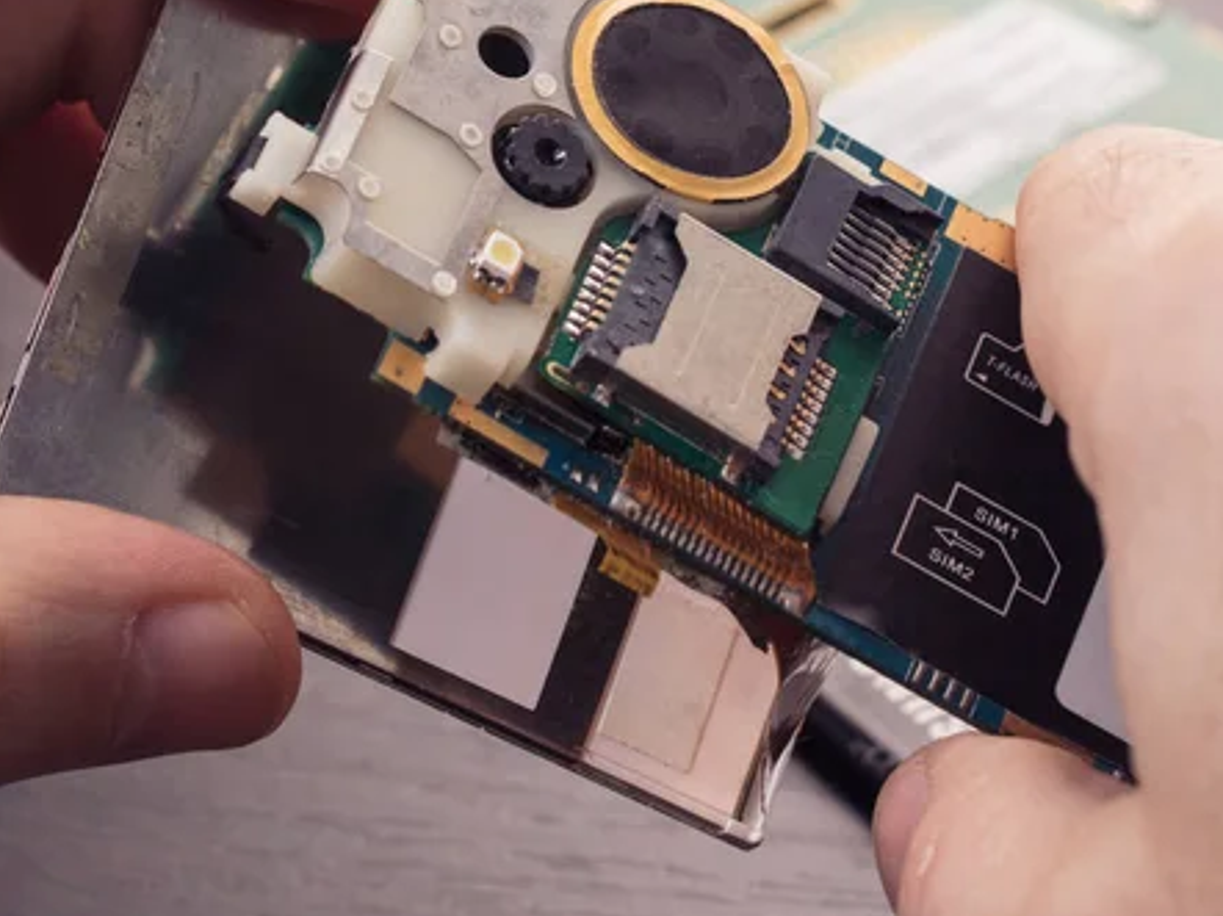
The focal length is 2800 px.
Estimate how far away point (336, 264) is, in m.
0.179
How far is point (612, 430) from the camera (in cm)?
18.2
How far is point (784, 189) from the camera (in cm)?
18.7
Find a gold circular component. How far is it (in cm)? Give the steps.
Position in the image: (690, 92)
Opposite edges: (582, 17), (795, 170)
Size in the image = √((795 - 582)² + (170 - 17)²) = 262 px
Real size ≈ 1.8 cm
Distance from the camera = focal length · real size / size in the image = 2800 · 1.8 / 262 = 19.2 cm
